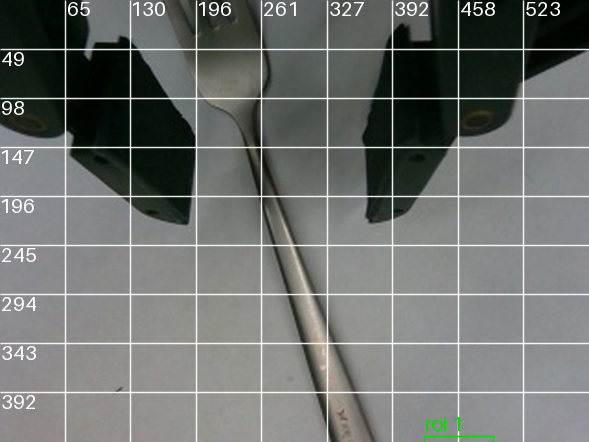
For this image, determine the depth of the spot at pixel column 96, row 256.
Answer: 0.129 m
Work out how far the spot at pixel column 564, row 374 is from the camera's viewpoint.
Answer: 0.115 m
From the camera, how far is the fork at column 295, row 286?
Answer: 0.123 m
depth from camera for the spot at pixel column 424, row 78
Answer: 0.067 m
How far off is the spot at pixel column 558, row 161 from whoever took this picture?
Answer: 0.113 m
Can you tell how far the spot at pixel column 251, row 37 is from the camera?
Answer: 0.119 m
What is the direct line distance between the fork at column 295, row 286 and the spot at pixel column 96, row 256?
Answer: 0.064 m
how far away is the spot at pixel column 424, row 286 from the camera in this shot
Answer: 0.119 m
